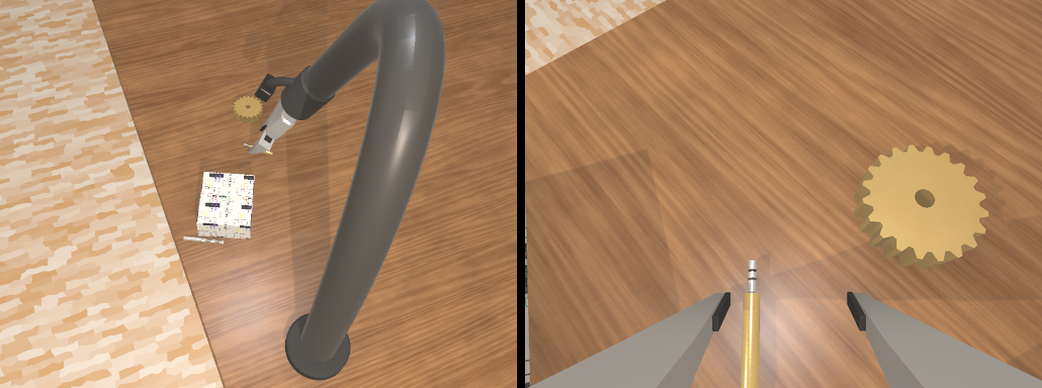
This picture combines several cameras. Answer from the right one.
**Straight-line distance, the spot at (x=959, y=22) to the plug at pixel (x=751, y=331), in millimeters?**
227 millimeters

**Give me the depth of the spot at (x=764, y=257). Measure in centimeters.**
13.7 centimeters

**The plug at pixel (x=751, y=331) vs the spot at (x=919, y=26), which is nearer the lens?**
the plug at pixel (x=751, y=331)

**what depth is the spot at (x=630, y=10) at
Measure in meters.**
1.317 meters

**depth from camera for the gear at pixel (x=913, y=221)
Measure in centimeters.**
12.8 centimeters

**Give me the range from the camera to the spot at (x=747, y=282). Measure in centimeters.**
13.2 centimeters

